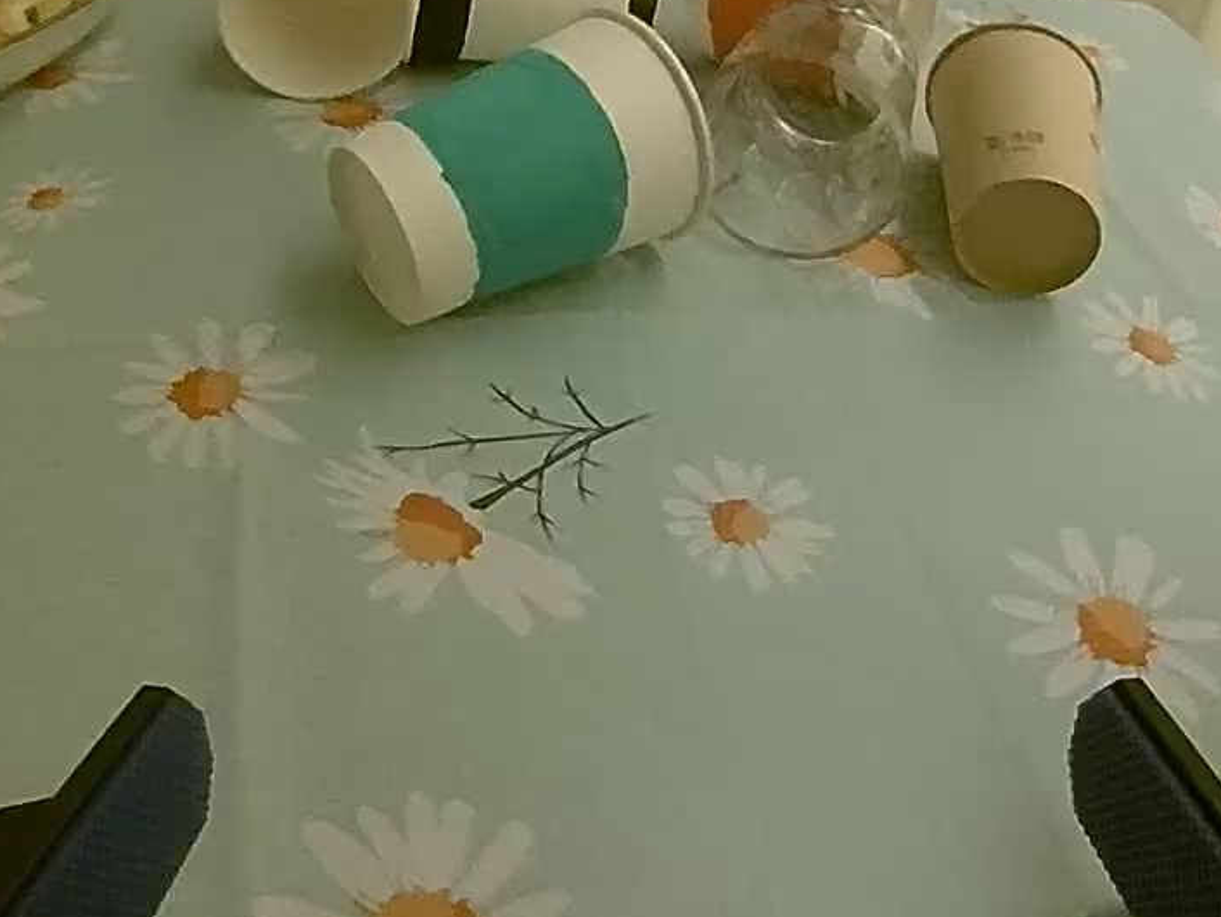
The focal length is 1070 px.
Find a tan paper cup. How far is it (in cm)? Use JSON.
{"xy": [1014, 102], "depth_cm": 34.0}
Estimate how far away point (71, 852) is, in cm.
7.6
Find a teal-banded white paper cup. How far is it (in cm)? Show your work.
Location: (573, 149)
Endpoints: (350, 244), (698, 95)
Apparent span = sqrt((698 - 350)^2 + (244 - 95)^2) = 379 px
Physical span: about 10.4 cm
Depth = focal length * physical span / apparent span = 1070 * 10.4 / 379 = 29.4 cm
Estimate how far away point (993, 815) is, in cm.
21.3
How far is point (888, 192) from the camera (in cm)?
35.1
